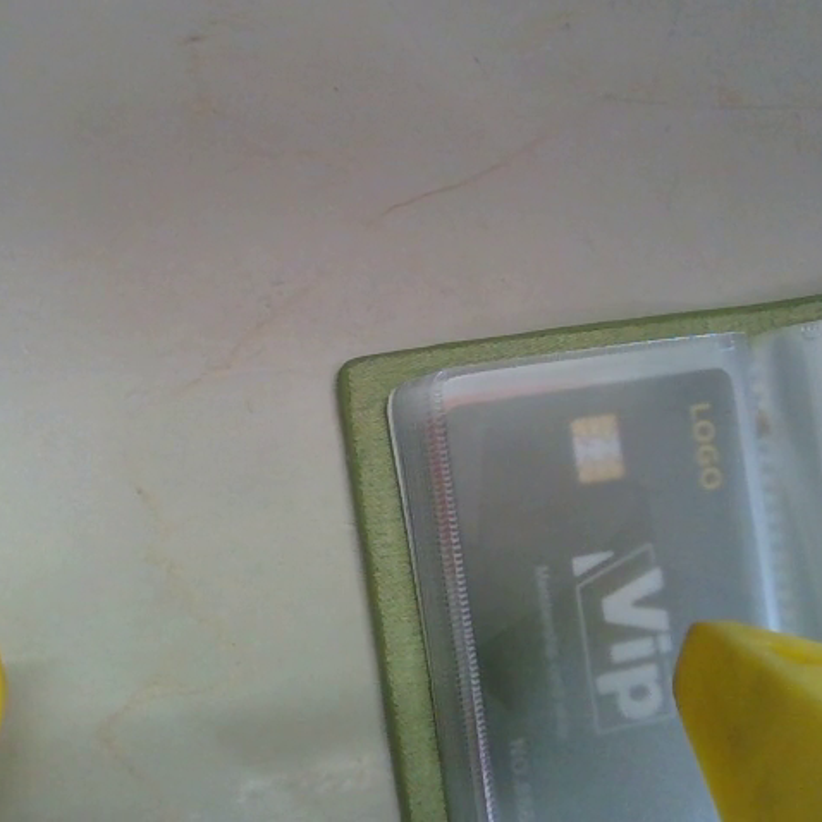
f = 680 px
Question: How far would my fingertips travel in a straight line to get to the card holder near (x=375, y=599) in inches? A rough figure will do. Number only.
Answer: 1

